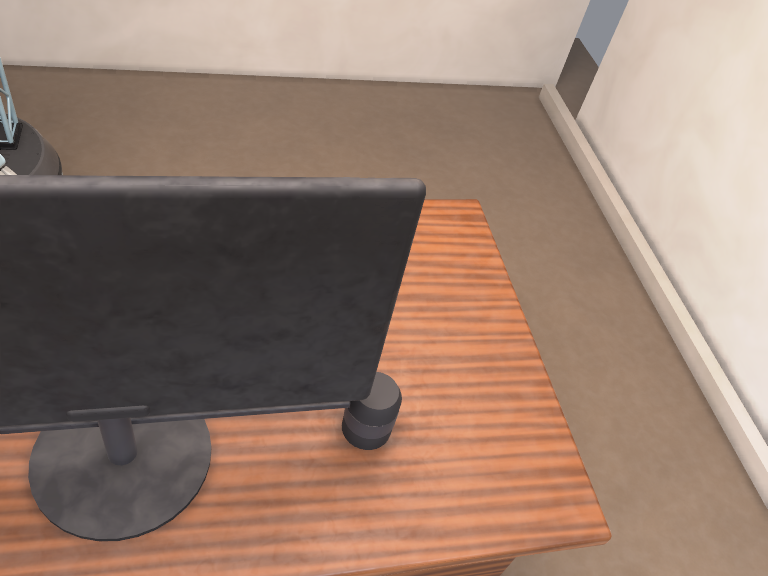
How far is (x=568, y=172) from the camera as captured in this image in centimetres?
350.6

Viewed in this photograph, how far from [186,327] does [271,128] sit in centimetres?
244.1

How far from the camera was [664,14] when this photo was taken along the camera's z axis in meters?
2.979

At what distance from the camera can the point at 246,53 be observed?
350.6 cm

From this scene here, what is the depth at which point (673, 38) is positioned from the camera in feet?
9.603

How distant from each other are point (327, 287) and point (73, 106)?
105.72 inches

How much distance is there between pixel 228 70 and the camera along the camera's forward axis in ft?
11.681

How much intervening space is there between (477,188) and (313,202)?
2477mm

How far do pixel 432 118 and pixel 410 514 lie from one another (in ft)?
8.604

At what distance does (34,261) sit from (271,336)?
369 mm

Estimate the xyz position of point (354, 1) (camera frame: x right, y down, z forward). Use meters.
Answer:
(-0.147, -1.423, 3.400)

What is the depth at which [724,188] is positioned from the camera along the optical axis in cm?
266.6

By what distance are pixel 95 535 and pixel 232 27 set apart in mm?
2767

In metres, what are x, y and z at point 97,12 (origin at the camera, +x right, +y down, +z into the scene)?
(-1.344, -1.292, 3.210)

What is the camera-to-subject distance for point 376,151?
11.011ft

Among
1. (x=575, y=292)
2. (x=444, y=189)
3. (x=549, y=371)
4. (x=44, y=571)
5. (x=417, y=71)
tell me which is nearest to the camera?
(x=44, y=571)

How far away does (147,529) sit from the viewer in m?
1.269

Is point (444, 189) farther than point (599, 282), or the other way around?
point (444, 189)

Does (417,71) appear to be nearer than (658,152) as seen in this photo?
No

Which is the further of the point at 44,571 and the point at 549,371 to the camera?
the point at 549,371

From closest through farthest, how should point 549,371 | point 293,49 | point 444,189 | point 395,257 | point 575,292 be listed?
1. point 395,257
2. point 549,371
3. point 575,292
4. point 444,189
5. point 293,49

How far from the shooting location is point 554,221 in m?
3.231

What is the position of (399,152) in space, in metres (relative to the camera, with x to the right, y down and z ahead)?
(0.077, -0.669, 3.381)
